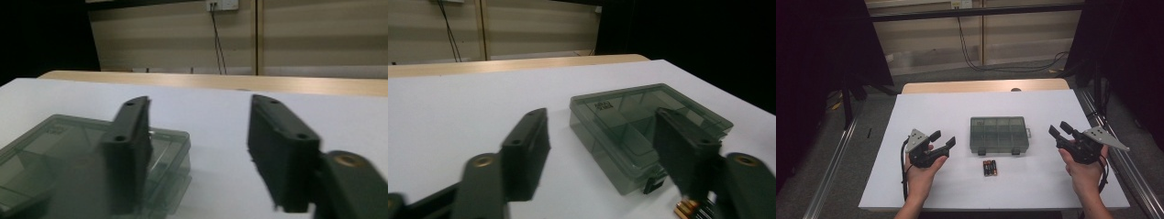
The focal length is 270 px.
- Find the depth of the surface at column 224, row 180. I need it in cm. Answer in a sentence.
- The surface at column 224, row 180 is at a depth of 27.5 cm.
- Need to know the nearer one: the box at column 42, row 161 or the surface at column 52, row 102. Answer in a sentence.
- The box at column 42, row 161 and the surface at column 52, row 102 differ in depth, and the closer of them is the box at column 42, row 161.
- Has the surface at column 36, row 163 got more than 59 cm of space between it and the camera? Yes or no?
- no
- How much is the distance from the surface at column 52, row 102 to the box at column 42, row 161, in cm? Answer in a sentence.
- The distance separating the surface at column 52, row 102 and the box at column 42, row 161 is roughly 24.1 cm.
